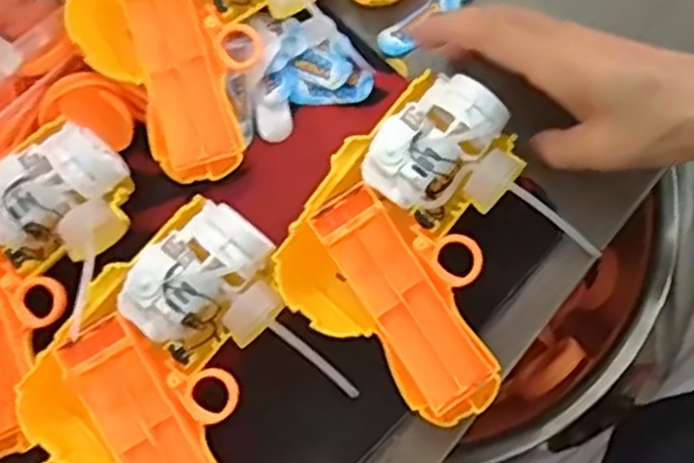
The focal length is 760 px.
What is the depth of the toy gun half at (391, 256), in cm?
35.7
